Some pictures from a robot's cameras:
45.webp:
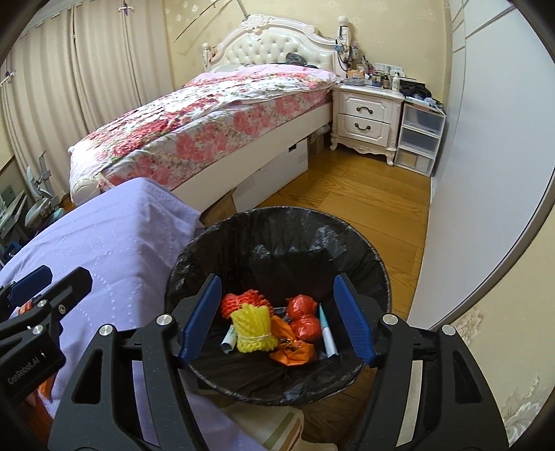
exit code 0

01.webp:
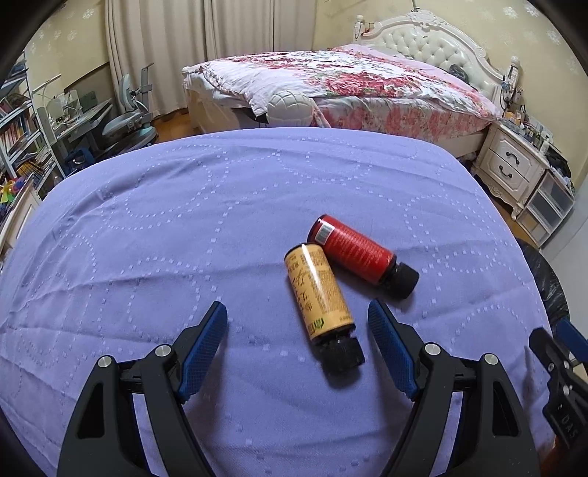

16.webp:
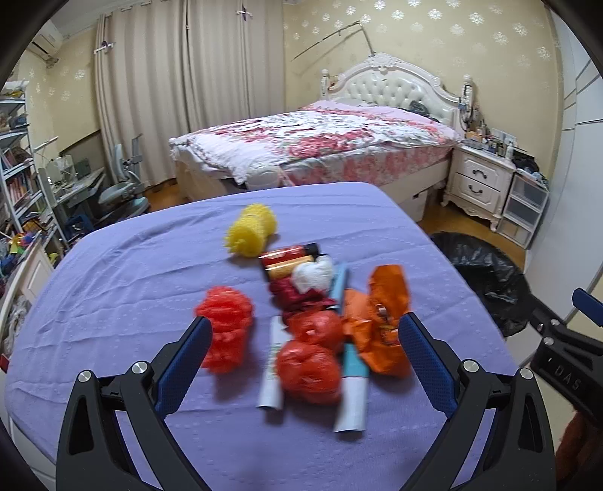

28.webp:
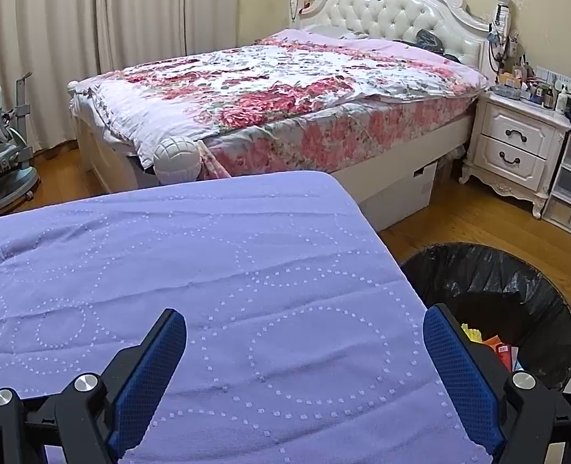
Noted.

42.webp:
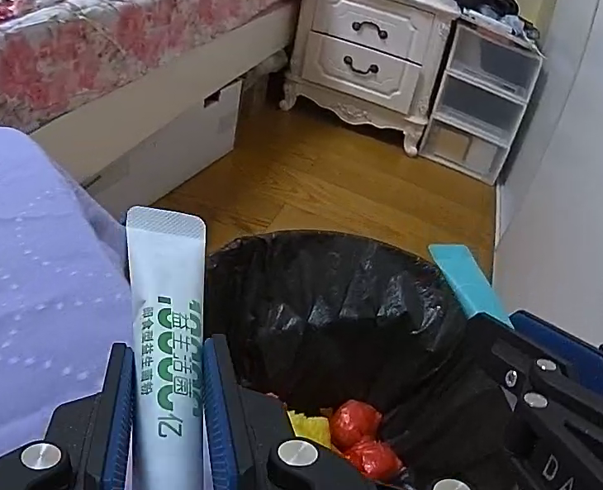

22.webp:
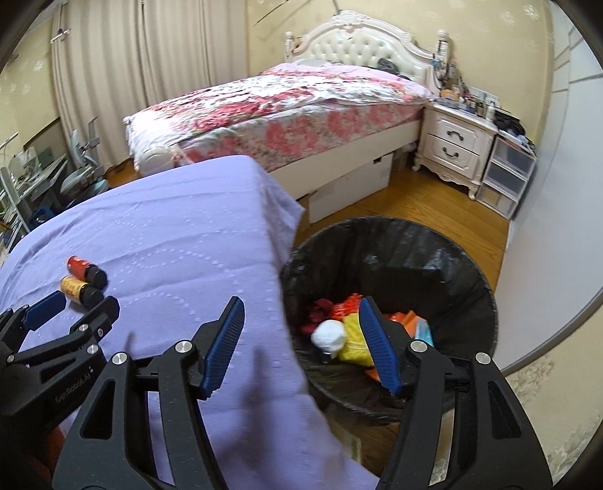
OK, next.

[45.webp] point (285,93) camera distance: 96.6 cm
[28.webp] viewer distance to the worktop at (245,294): 28.6 cm
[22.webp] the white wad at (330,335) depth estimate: 26.6 cm
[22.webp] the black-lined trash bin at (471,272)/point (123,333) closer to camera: Point (123,333)
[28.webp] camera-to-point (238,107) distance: 74.1 cm
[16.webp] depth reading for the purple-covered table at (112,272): 27.4 cm
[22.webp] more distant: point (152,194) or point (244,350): Point (152,194)
